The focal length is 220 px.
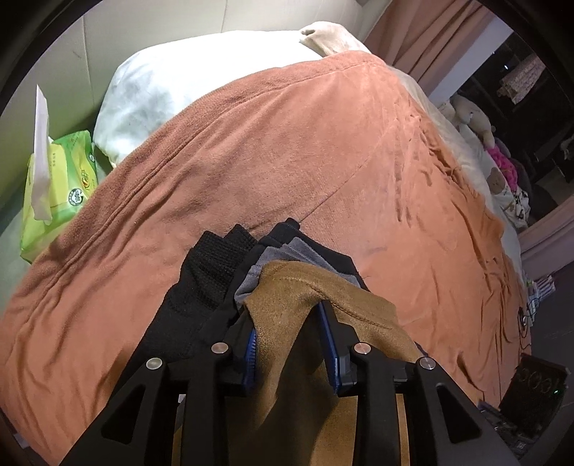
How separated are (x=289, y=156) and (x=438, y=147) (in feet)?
2.11

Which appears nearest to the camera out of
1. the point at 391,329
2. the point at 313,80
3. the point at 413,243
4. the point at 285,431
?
the point at 285,431

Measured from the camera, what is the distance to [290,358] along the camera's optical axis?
100 mm

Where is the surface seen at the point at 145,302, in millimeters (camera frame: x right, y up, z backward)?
(-122, -48, -158)

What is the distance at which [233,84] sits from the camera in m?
0.16

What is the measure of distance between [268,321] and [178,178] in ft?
0.45

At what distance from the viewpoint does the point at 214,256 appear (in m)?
0.16

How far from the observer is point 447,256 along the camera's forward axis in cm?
35.9

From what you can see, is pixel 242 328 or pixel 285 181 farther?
pixel 285 181

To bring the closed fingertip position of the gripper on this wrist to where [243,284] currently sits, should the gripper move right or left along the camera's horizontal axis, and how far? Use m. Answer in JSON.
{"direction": "left", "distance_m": 0.029}

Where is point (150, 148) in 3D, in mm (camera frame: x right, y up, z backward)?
(-117, 84, -149)

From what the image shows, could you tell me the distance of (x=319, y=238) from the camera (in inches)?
7.87

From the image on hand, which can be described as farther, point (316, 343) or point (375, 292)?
point (375, 292)

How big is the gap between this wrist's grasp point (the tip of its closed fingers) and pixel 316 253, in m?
0.05

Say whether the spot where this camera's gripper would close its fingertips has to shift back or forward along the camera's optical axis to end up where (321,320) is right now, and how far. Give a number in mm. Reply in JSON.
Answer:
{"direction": "back", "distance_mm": 34}

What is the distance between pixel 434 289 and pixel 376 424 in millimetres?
354

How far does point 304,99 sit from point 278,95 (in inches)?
1.13

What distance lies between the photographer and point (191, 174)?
0.532 feet

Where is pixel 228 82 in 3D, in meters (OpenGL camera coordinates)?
(-0.059, 0.164, -0.170)

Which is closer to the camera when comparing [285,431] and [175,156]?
[285,431]

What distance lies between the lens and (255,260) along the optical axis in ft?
0.52

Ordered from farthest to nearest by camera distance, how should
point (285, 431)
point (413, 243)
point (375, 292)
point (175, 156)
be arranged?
point (413, 243)
point (375, 292)
point (175, 156)
point (285, 431)

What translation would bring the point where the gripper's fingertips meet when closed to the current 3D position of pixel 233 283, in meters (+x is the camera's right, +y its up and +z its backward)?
(-0.039, 0.009, -0.024)

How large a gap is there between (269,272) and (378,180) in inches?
7.70

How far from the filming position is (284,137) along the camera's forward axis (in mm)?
181

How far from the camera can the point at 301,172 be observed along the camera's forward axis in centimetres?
18.8

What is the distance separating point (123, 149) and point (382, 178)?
30.9cm
